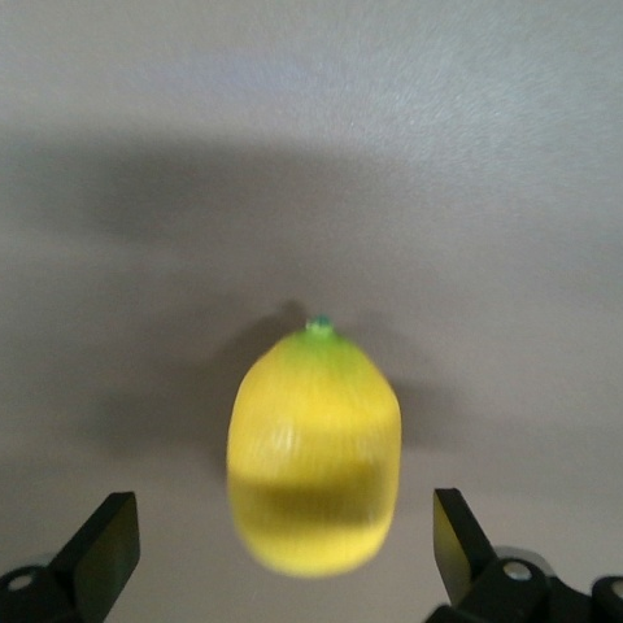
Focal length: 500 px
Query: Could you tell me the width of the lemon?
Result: 5.3 cm or so.
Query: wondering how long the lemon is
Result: It's 8.1 cm long.
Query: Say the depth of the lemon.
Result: I'd estimate 14.1 cm.
